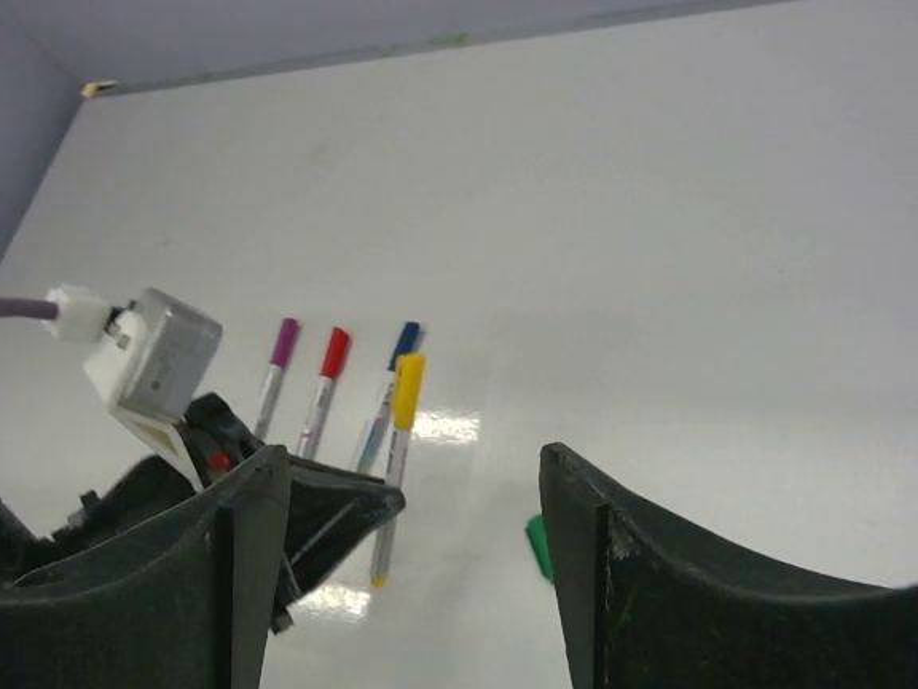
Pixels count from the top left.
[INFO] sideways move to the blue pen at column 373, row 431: 3 cm to the left.
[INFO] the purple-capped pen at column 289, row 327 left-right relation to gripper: Left.
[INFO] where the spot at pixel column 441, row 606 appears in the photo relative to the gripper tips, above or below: Below.
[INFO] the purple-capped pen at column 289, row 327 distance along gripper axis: 28 cm.
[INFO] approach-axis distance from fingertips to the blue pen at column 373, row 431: 18 cm.
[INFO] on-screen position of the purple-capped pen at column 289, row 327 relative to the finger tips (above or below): Above.
